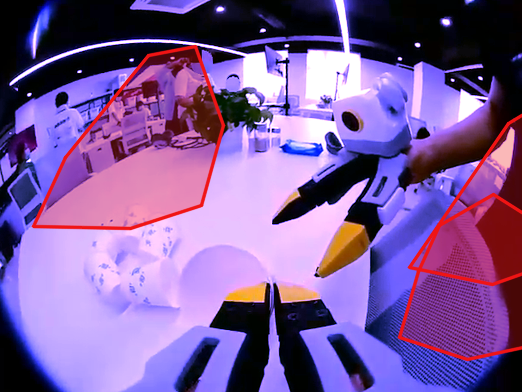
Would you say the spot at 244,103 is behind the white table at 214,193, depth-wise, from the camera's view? Yep
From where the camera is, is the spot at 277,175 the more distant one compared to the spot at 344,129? Yep
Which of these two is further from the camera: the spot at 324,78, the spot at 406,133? My answer is the spot at 324,78.
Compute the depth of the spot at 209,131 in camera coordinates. 696 mm.
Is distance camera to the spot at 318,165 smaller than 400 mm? Nope
